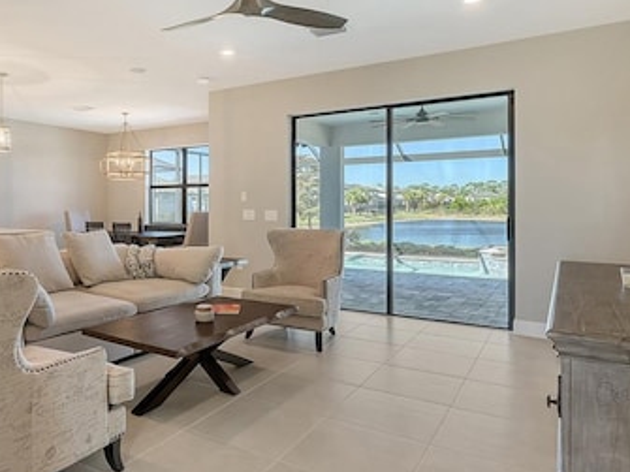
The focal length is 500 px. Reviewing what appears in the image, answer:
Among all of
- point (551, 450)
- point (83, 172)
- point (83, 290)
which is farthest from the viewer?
point (83, 172)

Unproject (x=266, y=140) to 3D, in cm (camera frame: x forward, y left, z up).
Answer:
(630, 66, 124)

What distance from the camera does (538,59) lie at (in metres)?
4.99

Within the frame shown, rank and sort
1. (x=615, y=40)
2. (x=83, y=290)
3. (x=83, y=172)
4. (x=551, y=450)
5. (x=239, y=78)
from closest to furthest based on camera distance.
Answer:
(x=551, y=450) < (x=83, y=290) < (x=615, y=40) < (x=239, y=78) < (x=83, y=172)

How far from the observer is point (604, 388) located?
4.55 ft

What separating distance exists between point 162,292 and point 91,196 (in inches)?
263

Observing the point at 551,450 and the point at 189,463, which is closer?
the point at 189,463

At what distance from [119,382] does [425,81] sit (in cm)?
446

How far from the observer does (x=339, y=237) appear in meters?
4.89

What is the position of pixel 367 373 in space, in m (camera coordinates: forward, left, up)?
(3.84, -0.34, -0.99)

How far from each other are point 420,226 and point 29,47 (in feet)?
14.9

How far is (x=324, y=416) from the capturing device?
3025mm

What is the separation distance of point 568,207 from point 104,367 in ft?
14.3

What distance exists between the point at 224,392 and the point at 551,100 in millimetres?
3938

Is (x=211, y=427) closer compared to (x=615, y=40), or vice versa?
(x=211, y=427)

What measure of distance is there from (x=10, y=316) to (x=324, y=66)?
4.77m

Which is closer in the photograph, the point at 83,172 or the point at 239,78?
the point at 239,78

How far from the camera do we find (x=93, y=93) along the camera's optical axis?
250 inches

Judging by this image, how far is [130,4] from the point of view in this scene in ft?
11.6

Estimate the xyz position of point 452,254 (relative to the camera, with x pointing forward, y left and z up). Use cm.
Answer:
(588, -144, -18)

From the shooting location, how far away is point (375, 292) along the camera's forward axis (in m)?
6.33

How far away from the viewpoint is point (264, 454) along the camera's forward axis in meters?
2.53

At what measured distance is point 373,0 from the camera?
3851 millimetres
